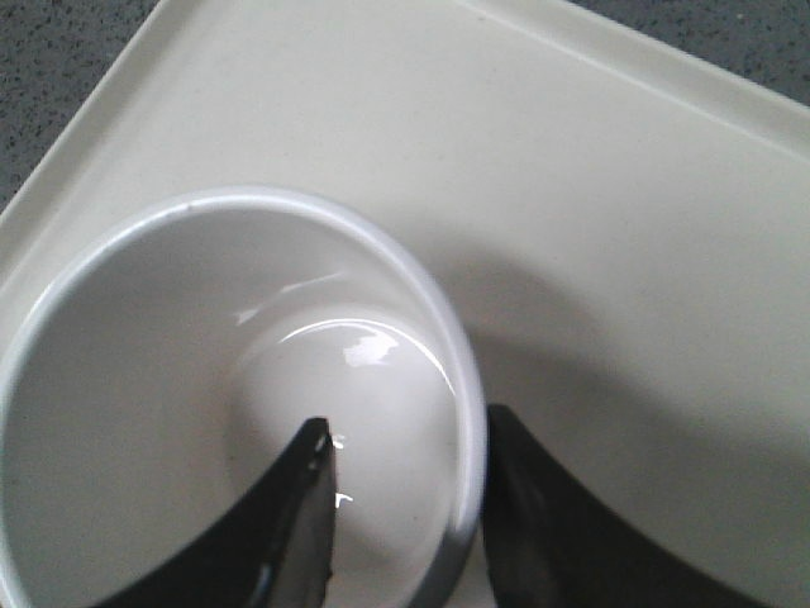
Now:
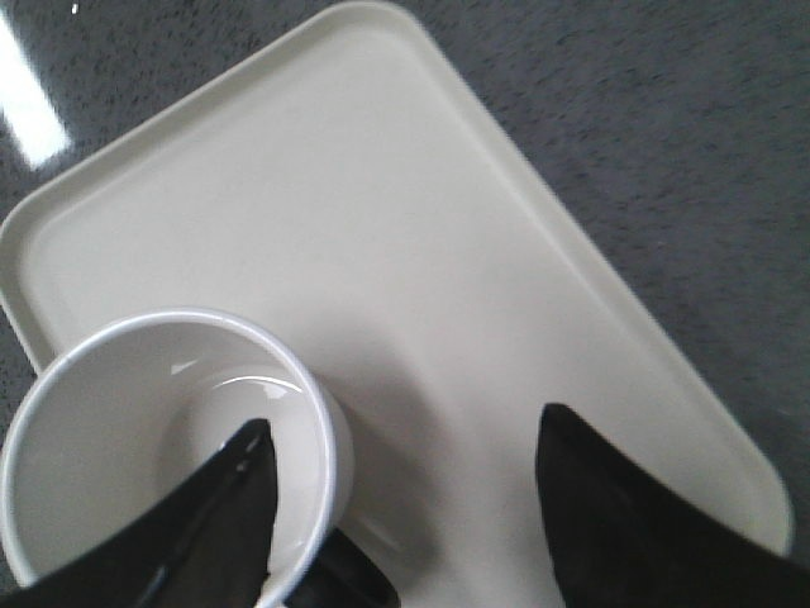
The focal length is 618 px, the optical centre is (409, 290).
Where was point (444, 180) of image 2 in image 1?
[433, 51]
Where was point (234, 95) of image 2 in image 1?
[143, 64]
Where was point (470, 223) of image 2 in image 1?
[486, 86]
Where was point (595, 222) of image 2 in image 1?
[640, 19]
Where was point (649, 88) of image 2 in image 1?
out of view
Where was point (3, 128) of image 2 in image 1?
out of view
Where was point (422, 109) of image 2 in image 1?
out of view
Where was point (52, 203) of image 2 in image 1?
out of view
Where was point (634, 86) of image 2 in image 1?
out of view
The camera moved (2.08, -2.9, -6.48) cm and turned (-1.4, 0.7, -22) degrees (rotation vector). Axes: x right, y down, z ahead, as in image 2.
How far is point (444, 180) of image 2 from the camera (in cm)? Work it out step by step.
Same point in image 1: (433, 51)
Lens distortion: small
Without the rotation = (433, 51) rotated by (1.4, -0.7, 22) degrees = (517, 59)
Parallax in y = 59 - 180 = -121 px
Pixels from centre = 59 - 290 = -231 px
Depth = (focal length * move down - pixels from centre * move ahead) / parallax = (618 * (-2.9) - (-231) * (-6.48)) / (-121) = (-1792.2 - 1496.88) / (-121) = -3289.08 / (-121) = 27.2 cm
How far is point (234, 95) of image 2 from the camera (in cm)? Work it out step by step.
Same point in image 1: (143, 64)
Lens distortion: small
Without the rotation = (143, 64) rotated by (1.4, -0.7, 22) degrees = (240, -40)
Parallax in y = -40 - 95 = -135 px
Pixels from centre = -40 - 290 = -330 px
Depth = (focal length * move down - pixels from centre * move ahead) / parallax = (618 * (-2.9) - (-330) * (-6.48)) / (-135) = (-1792.2 - 2138.4) / (-135) = -3930.6 / (-135) = 29.1 cm
